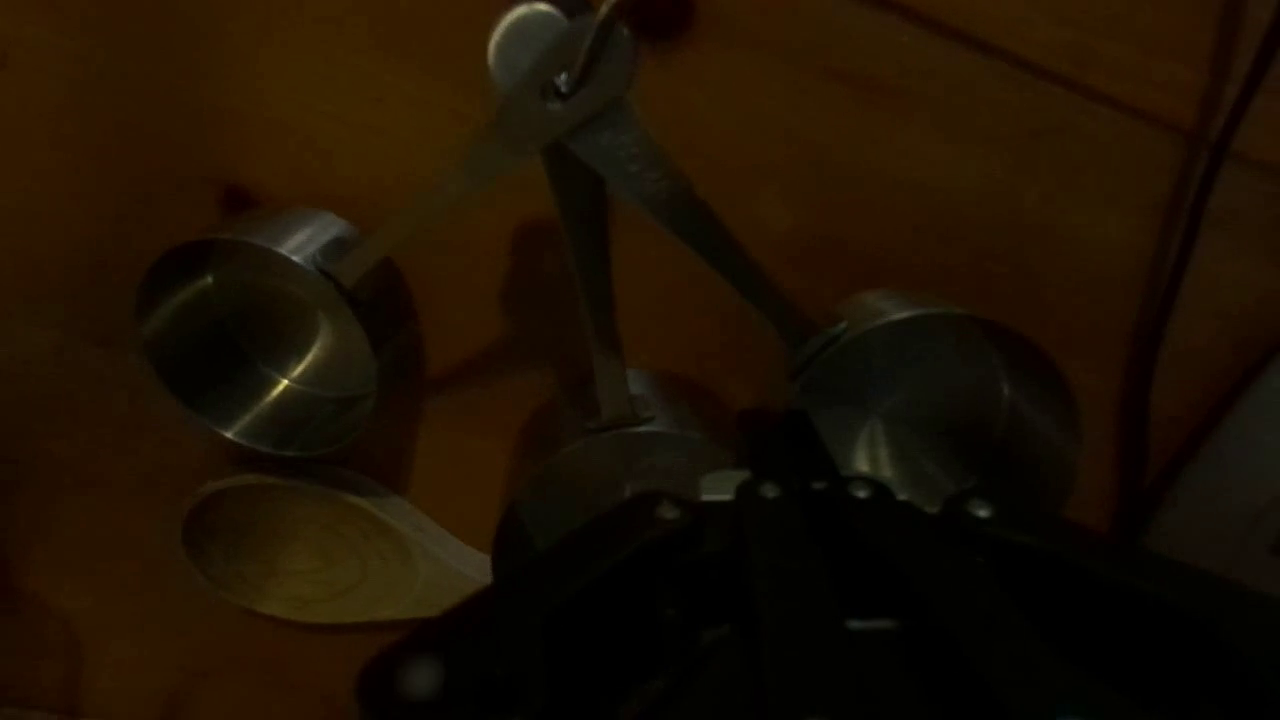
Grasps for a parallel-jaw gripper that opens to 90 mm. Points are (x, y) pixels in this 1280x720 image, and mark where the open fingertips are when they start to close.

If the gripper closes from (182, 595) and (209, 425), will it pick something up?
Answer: No

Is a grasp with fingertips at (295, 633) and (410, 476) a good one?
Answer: Yes

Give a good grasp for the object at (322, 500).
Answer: [[281, 636], [393, 456]]

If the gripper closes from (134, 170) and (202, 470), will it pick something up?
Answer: No

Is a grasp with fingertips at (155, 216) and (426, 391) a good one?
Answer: Yes

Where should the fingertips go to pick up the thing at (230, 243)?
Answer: [[156, 203], [422, 408]]

